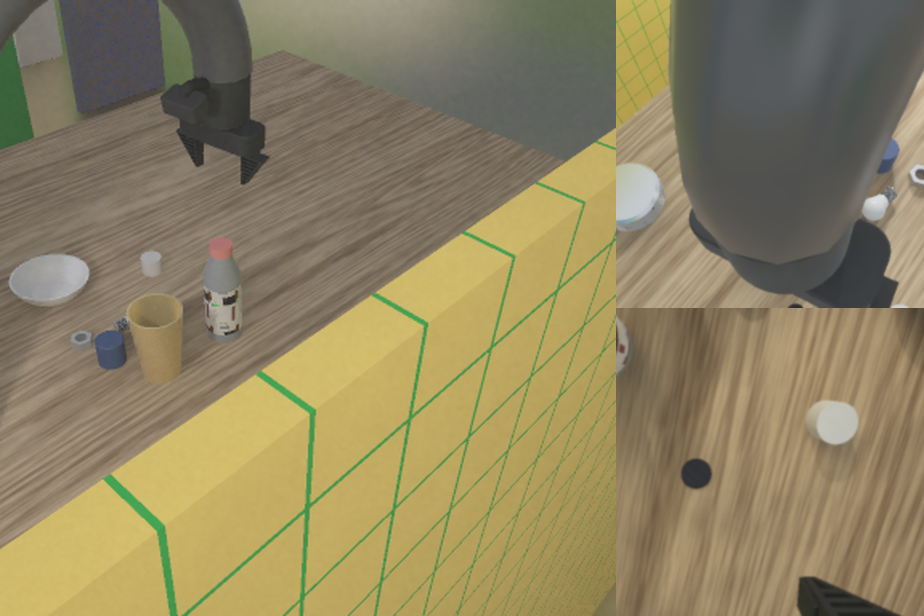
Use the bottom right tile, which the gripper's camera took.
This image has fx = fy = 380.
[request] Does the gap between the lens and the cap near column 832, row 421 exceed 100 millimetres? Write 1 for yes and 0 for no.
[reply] 1
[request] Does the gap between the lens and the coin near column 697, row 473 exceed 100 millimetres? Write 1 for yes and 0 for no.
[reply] 1
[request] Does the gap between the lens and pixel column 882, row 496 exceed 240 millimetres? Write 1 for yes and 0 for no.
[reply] 1
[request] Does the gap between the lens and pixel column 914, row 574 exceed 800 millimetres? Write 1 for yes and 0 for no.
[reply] 0
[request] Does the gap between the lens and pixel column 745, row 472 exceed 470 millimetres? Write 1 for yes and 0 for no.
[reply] 0
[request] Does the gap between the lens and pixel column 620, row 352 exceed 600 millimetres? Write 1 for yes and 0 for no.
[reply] 0
